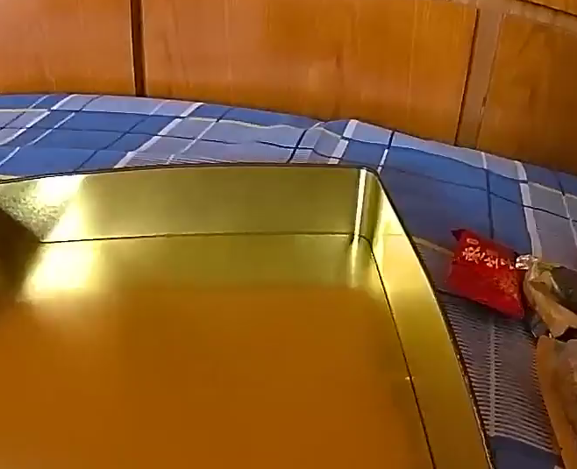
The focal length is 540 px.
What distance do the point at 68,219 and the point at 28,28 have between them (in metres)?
0.429

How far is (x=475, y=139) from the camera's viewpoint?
556mm

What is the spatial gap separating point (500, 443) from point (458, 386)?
0.209 ft

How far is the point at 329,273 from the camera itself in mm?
323

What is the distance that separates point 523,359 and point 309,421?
13.1cm

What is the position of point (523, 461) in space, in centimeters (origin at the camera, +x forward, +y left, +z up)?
(21.5, -10.9, -10.1)

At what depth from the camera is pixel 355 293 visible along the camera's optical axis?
30.8 centimetres

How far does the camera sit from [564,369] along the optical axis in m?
0.238

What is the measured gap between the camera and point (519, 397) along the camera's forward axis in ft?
0.821

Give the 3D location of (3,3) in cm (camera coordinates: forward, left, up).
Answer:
(60.0, 37.2, 32.4)

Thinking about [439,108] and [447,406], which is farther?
[439,108]

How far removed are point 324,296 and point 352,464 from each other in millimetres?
111

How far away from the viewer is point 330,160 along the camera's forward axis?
463 millimetres

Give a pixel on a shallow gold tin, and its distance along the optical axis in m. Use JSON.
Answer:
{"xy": [406, 275], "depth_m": 0.264}

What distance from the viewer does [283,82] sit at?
0.581 meters

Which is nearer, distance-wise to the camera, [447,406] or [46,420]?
[447,406]

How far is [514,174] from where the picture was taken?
1.584ft

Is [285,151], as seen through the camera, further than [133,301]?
Yes
